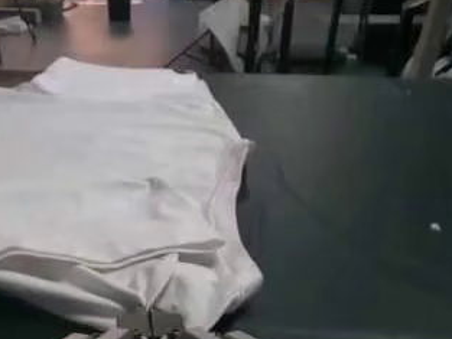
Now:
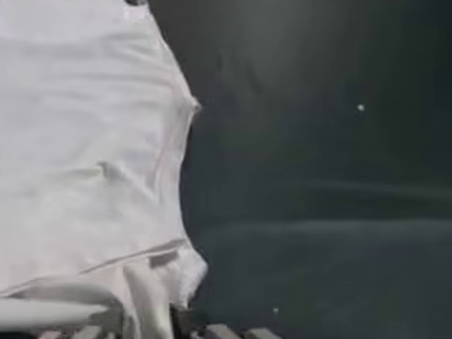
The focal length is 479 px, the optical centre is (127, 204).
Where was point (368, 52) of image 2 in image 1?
[426, 157]
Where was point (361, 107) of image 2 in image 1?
[434, 224]
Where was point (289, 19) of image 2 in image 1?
[322, 121]
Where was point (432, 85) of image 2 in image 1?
out of view
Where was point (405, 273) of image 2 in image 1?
out of view
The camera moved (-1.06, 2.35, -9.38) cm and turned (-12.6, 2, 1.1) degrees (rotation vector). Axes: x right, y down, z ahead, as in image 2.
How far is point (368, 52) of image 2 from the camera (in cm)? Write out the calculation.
Same point in image 1: (426, 157)
Lens distortion: small
Corrected for the turn = (426, 157) rotated by (12.6, -2, -1.1) degrees = (415, 43)
Parallax in x = 415 - 368 = 47 px
Pixels from centre = 415 - 127 = 288 px
Depth = (focal length * move right - pixels from centre * move ahead) / parallax = (479 * (-1.06) - 288 * (-9.38)) / 47 = (-507.74 - (-2701.44)) / 47 = 2193.7 / 47 = 46.7 cm
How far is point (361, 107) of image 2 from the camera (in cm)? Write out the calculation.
Same point in image 1: (434, 224)
Lens distortion: small
Corrected for the turn = (434, 224) rotated by (12.6, -2, -1.1) degrees = (415, 113)
Parallax in x = 415 - 361 = 54 px
Pixels from centre = 415 - 127 = 288 px
Depth = (focal length * move right - pixels from centre * move ahead) / parallax = (479 * (-1.06) - 288 * (-9.38)) / 54 = (-507.74 - (-2701.44)) / 54 = 2193.7 / 54 = 40.6 cm
